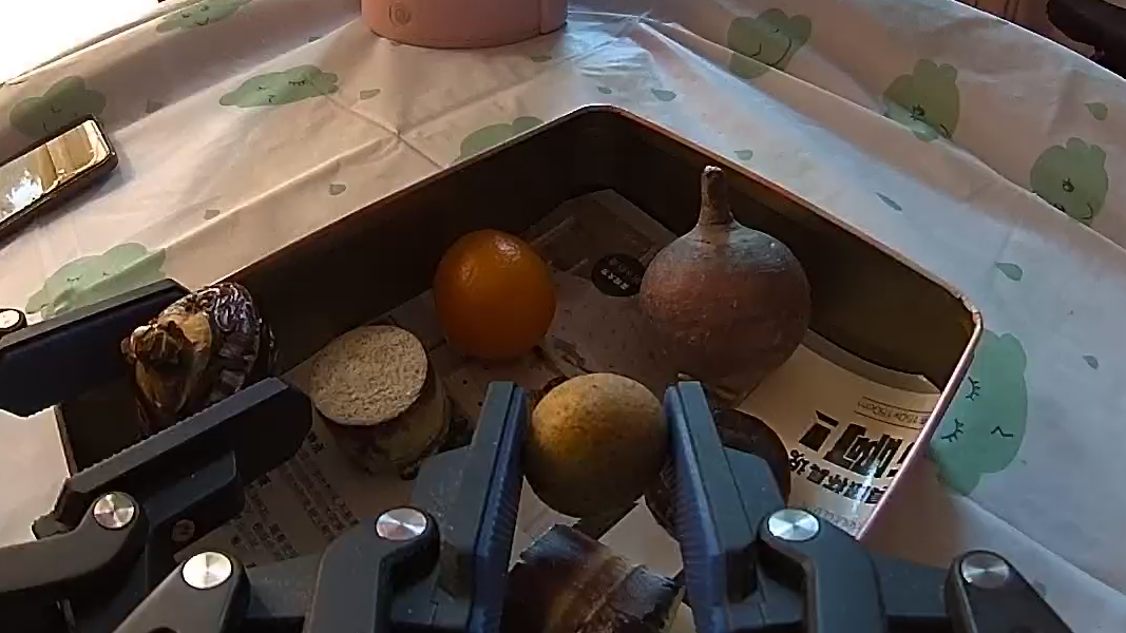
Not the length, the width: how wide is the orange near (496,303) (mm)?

34

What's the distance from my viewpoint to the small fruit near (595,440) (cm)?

10

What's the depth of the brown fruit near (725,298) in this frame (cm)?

16

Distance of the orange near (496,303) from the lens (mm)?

175

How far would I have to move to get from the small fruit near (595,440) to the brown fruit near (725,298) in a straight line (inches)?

3

